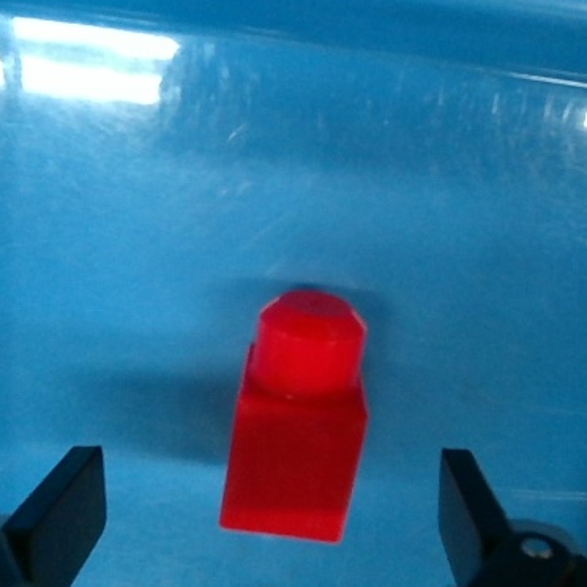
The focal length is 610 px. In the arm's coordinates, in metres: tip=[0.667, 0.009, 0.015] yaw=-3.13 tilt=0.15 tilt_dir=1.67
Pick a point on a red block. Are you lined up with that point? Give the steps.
Red block: pixel (297, 418)
Where the gripper would land: (271, 488)
Offset right in the picture ≈ 0.008 m
Offset up in the picture ≈ 0.027 m
Picture right, in the arm's axes = (cos(yaw), sin(yaw)) = (cos(-3.13), sin(-3.13)) = (-1.000, -0.012)
Picture up, in the arm's axes = (-sin(yaw), cos(yaw)) = (0.012, -1.000)
Move = offset right × picture right + offset up × picture up = 0.008 × (-1.000, -0.012) + 0.027 × (0.012, -1.000) = (-0.008, -0.027) m
New position = tip + move = (0.667, 0.009) + (-0.008, -0.027) = (0.659, -0.018) m
Distance to move = √((-0.008)² + (-0.027)²) = 0.028 m
Lined up (within 0.02 m)? 0.028 ≥ 0.02, so no
